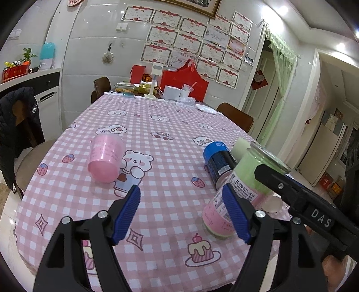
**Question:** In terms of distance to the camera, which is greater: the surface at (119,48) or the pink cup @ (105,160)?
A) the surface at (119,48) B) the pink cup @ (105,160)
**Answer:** A

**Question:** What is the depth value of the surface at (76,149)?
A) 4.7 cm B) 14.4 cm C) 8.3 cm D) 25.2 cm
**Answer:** D

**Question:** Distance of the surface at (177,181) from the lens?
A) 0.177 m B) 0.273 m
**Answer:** B

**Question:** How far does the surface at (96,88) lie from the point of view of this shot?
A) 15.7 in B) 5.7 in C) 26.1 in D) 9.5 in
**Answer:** C

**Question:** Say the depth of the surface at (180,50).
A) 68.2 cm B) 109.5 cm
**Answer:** B

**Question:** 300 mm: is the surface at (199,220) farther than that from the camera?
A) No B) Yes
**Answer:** A

